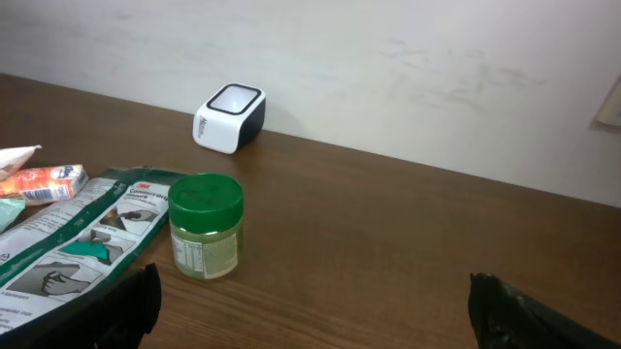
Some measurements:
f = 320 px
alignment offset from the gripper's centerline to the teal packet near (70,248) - Left by 22.3 cm, down by 11.4 cm.
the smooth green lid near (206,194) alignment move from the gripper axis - Left by 9.2 cm, down by 6.3 cm.
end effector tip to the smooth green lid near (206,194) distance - 20.8 cm.
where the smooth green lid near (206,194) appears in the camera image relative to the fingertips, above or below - Above.
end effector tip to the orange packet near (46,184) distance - 39.2 cm.
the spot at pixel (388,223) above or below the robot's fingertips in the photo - Above.
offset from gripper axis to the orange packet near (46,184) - Left by 29.7 cm, down by 8.6 cm.
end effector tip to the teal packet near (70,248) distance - 29.8 cm.
